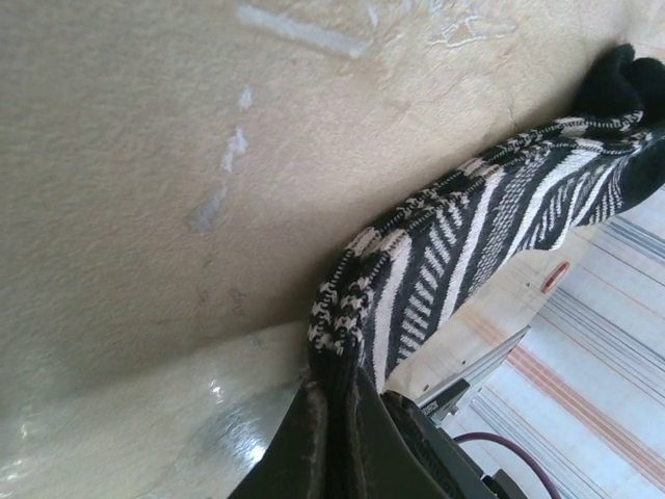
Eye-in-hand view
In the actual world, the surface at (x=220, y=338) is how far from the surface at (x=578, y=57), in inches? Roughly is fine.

around 5 in

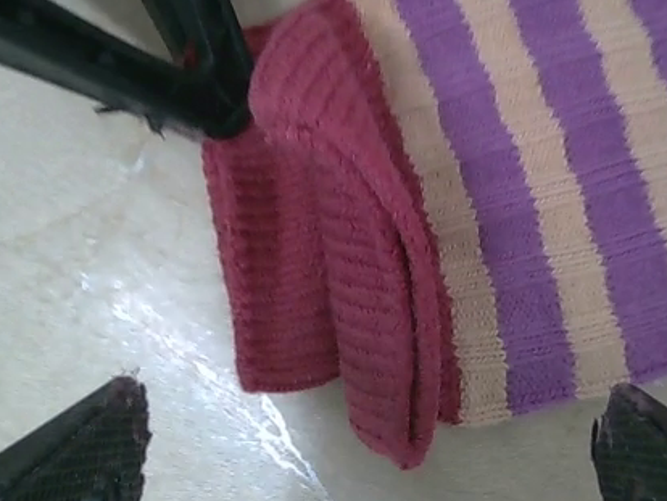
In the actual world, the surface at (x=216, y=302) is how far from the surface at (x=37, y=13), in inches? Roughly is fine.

around 3 in

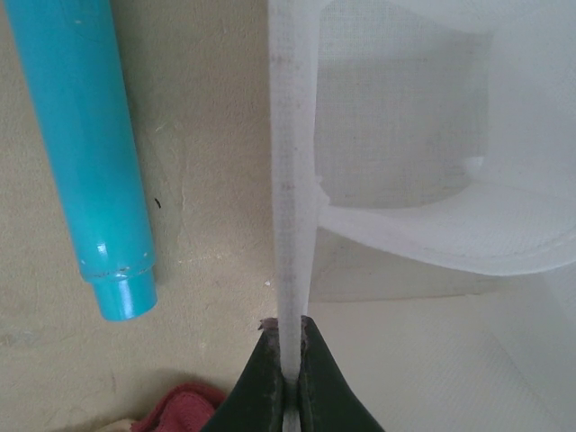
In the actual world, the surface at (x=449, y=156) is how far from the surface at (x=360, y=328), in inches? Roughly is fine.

around 4 in

